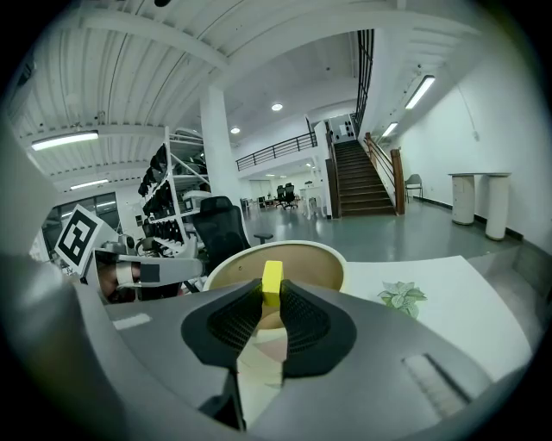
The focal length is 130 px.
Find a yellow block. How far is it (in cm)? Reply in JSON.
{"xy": [271, 280], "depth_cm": 8.5}
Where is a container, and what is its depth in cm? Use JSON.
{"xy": [302, 267], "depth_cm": 21.5}
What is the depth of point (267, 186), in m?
6.722
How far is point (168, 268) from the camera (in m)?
0.116
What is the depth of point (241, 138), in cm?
658.6
